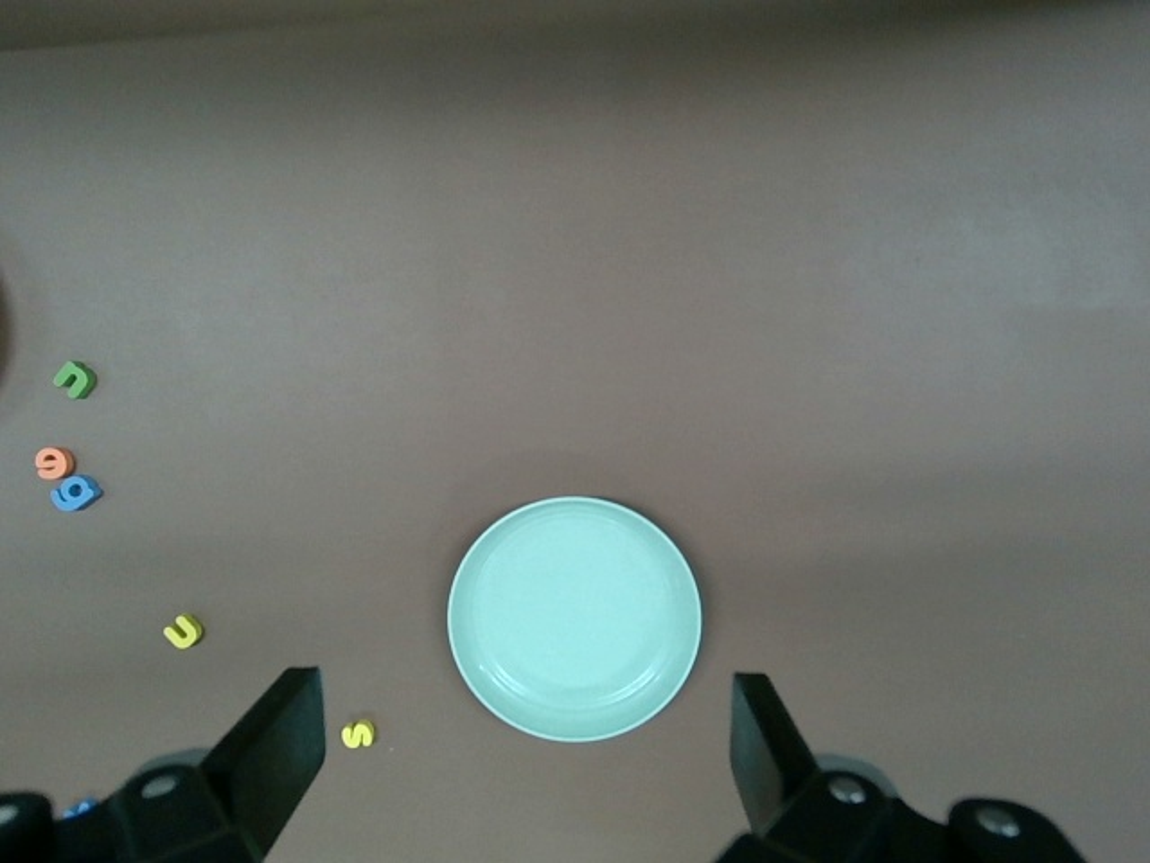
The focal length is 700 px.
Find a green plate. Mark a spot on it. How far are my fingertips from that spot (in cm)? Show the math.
Where the fingertips would meet: pixel (533, 687), depth ≈ 16.4 cm
Green plate: pixel (572, 610), depth ≈ 56.1 cm
Forward = object depth - fingertip depth = 56.1 - 16.4 = 39.7 cm
Right of the fingertips ≈ 0.5 cm
Down from the fingertips ≈ 8.2 cm
Total distance = √(forward² + right² + down²) = √(39.7² + 0.5² + 8.2²) = 40.5 cm
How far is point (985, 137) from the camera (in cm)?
52.6
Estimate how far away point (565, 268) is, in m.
0.542
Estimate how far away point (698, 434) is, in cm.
55.1
